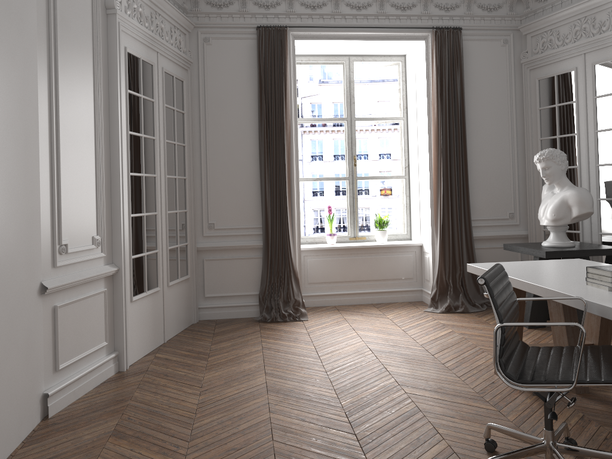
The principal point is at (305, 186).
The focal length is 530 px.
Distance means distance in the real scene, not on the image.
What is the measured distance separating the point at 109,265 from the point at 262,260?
6.72 ft

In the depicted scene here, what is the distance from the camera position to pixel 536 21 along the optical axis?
18.9 ft

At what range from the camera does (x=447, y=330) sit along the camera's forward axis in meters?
4.90

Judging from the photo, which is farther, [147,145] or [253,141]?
[253,141]

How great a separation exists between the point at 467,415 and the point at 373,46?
439 centimetres

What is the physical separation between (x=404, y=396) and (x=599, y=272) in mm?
1390

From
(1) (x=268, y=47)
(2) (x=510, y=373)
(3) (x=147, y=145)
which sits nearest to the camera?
(2) (x=510, y=373)

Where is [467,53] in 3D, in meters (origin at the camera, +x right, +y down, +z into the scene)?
(1.85, -1.52, 6.04)

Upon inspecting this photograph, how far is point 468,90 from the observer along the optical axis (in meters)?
6.03

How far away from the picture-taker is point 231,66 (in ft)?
18.8

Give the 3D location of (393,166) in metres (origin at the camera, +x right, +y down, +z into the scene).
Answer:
(1.57, -0.36, 9.44)

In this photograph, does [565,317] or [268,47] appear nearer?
[565,317]

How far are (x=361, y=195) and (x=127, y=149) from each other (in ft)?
19.0

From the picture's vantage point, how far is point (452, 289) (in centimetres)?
579

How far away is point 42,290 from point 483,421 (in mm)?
2695

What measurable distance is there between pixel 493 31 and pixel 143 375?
5.11 metres

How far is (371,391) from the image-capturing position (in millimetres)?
3457

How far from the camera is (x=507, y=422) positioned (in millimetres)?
2931

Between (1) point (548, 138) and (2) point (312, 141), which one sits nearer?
(1) point (548, 138)

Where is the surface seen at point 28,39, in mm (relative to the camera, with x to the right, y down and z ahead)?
(-1628, -865, 3098)

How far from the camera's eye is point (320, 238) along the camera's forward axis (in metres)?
6.46

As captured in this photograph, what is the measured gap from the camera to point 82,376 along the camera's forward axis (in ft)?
11.6

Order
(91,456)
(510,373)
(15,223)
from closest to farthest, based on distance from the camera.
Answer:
(510,373), (91,456), (15,223)
